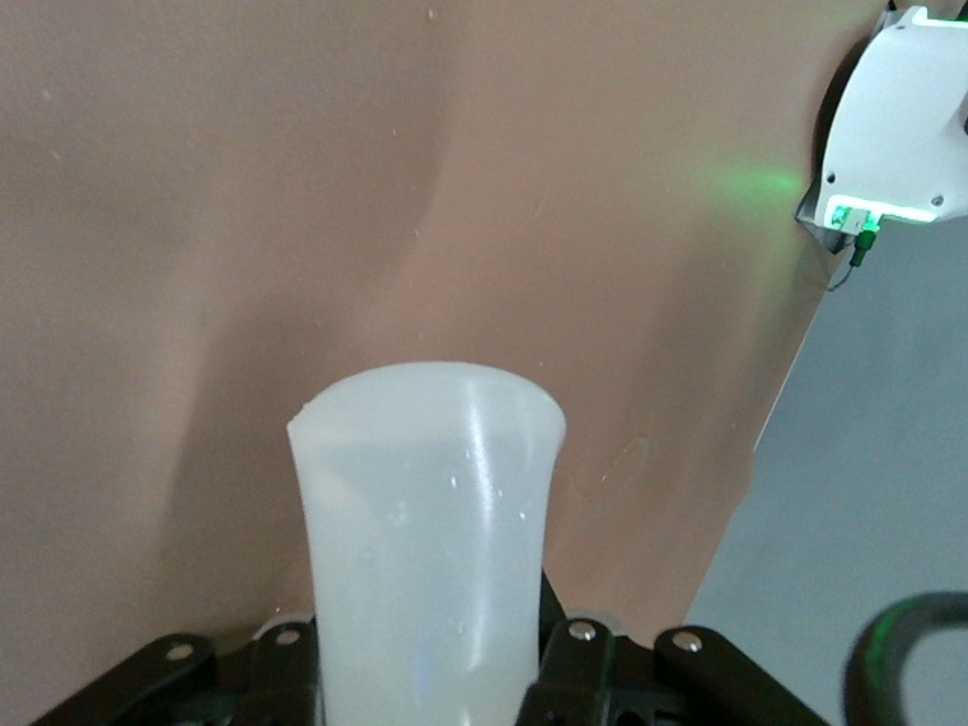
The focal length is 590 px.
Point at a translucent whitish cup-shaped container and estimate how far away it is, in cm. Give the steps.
Location: (425, 460)
Edges: (310, 543), (542, 543)
Size in pixels = 542 - 310 = 232 px
True size ≈ 5.0 cm
Depth = focal length × true size / size in pixels = 590 × 5.0 / 232 = 12.7 cm
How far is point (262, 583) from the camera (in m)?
0.255
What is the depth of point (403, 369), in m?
0.130
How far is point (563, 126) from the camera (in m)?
0.276
